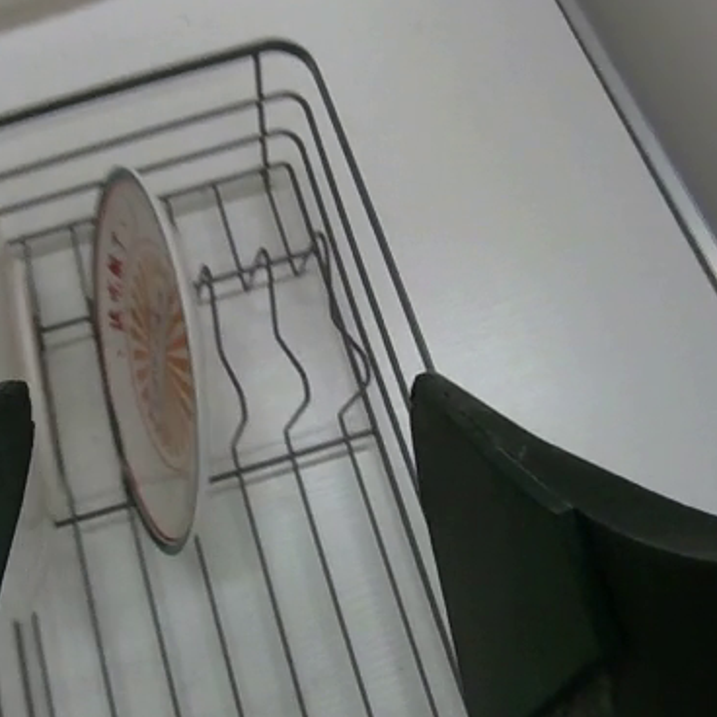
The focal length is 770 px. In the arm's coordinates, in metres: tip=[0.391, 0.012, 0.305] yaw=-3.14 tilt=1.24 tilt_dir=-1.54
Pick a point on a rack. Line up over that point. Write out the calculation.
Rack: at (293, 634)
Going straight down, the gripper lands at: (285, 519)
Gap right in the picture ≈ 0.003 m
Gap up in the picture ≈ -0.057 m
Picture right, in the arm's axes = (cos(yaw), sin(yaw)) = (cos(-3.14), sin(-3.14)) = (-1.000, -0.002)
Picture up, in the arm's axes = (-sin(yaw), cos(yaw)) = (0.002, -1.000)
Move = gap right · picture right + gap up · picture up = 0.003 · (-1.000, -0.002) + (-0.057) · (0.002, -1.000) = (-0.003, 0.057) m
Target = tip + move = (0.391, 0.012) + (-0.003, 0.057) = (0.388, 0.069) m
Distance to move = √((-0.003)² + 0.057²) = 0.057 m
Lined up to begin with (within 0.02 m)? 0.057 ≥ 0.02, so no
